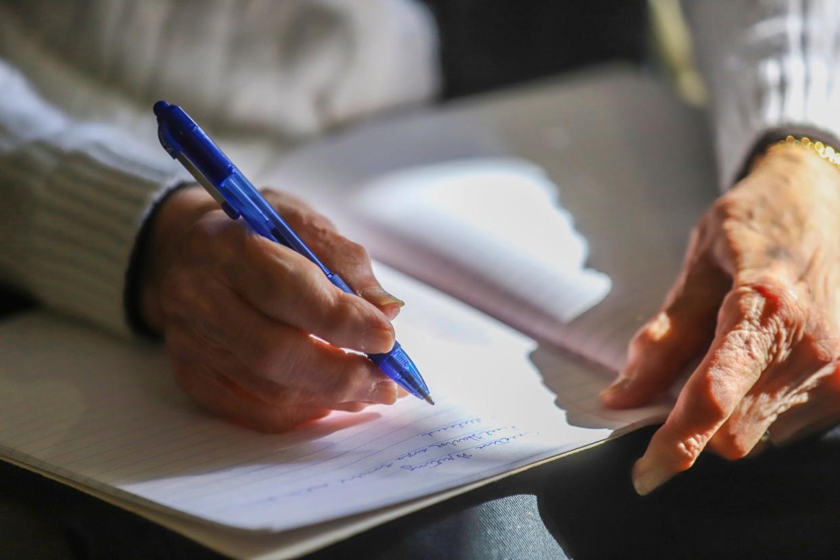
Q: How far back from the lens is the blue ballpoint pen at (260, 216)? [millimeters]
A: Its depth is about 419 millimeters.
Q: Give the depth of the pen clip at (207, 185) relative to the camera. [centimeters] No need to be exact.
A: It's 41 centimeters away.
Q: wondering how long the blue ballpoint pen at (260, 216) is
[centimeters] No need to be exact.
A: I make the blue ballpoint pen at (260, 216) about 13 centimeters.
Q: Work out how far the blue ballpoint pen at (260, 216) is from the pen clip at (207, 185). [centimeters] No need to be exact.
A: Roughly 2 centimeters.
